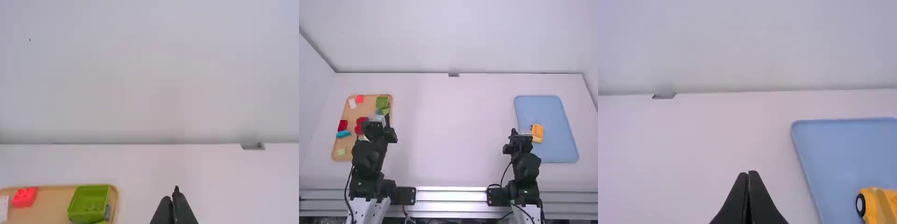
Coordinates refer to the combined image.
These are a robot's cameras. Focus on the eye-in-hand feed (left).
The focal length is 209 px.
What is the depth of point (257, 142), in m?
0.634
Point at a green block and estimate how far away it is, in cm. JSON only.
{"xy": [89, 204], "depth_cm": 38.9}
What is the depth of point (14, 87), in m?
0.535
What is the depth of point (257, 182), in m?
0.485
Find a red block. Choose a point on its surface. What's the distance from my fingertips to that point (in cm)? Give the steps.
Where the fingertips would meet: at (173, 205), depth ≈ 9.5 cm
Red block: at (24, 197), depth ≈ 40.9 cm
Forward = object depth - fingertip depth = 40.9 - 9.5 = 31.4 cm
Right of the fingertips ≈ -29.3 cm
Down from the fingertips ≈ 10.0 cm
Straight-line distance = sqrt(forward^2 + right^2 + down^2) = sqrt(31.4^2 + (-29.3)^2 + 10.0^2) = 44.1 cm
